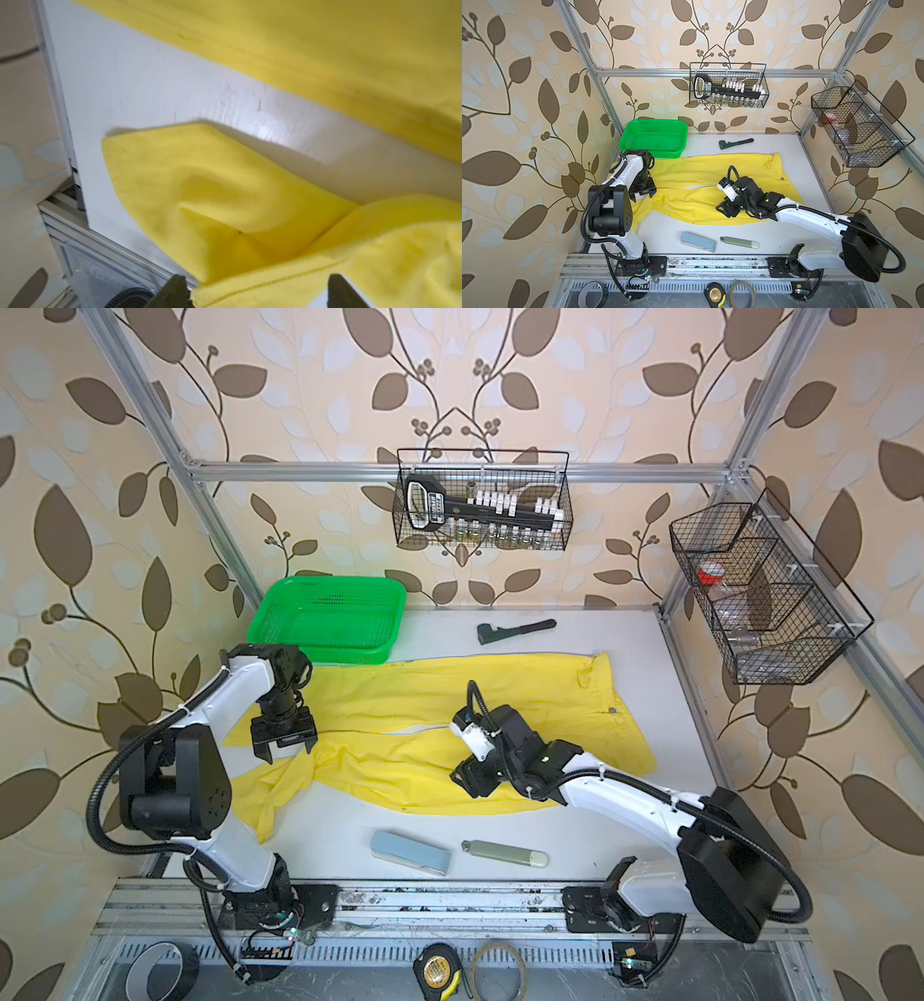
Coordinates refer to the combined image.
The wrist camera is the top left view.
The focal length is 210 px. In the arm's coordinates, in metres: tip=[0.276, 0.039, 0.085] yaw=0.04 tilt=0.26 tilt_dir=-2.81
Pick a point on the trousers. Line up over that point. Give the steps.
Trousers: pixel (251, 285)
Going straight down, the gripper lands at: (279, 190)
Offset right in the image ≈ -0.011 m
Offset up in the image ≈ -0.045 m
Image right, in the arm's axes = (cos(yaw), sin(yaw)) = (cos(0.04), sin(0.04)) = (0.999, 0.040)
Image up, in the arm's axes = (-sin(yaw), cos(yaw)) = (-0.040, 0.999)
Move = offset right · image right + offset up · image up = -0.011 · (0.999, 0.040) + (-0.045) · (-0.040, 0.999) = (-0.009, -0.045) m
New position = tip + move = (0.276, 0.039) + (-0.009, -0.045) = (0.267, -0.006) m
Distance to move = √((-0.009)² + (-0.045)²) = 0.046 m
Already lined up (within 0.02 m)? 0.046 ≥ 0.02, so no
